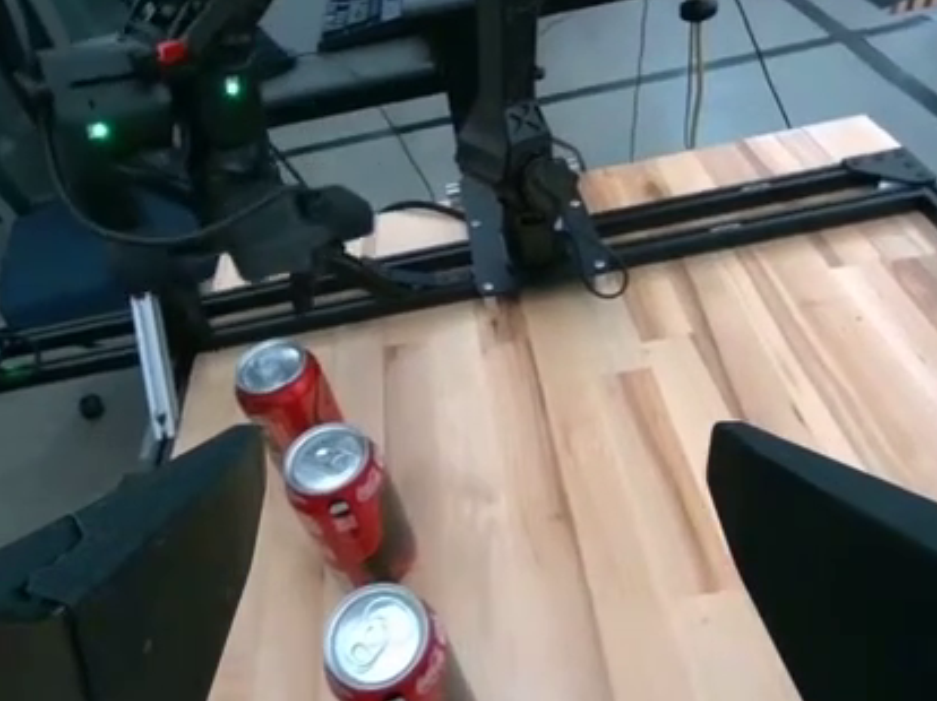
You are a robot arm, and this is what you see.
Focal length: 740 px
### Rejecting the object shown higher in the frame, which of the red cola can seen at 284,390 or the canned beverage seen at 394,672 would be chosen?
the canned beverage

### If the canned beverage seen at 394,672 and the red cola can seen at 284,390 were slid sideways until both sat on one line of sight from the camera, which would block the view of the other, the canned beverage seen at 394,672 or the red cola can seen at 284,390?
the canned beverage

